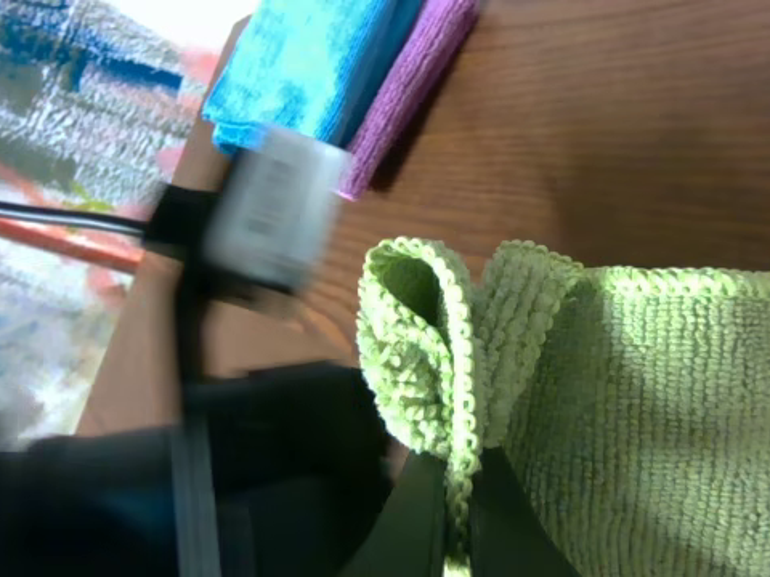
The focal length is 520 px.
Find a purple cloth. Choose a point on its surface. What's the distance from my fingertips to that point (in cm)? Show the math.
Where the fingertips would meet: pixel (448, 477), depth ≈ 9.5 cm
Purple cloth: pixel (398, 101), depth ≈ 30.7 cm
Ahead = object depth − fingertip depth = 30.7 − 9.5 = 21.2 cm
Right of the fingertips ≈ -3.0 cm
Down from the fingertips ≈ -14.4 cm
Total distance = √(ahead² + right² + down²) = √(21.2² + (-3.0)² + (-14.4)²) = 25.8 cm
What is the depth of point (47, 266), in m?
0.795
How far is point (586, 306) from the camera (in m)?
0.125
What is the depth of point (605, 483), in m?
0.116
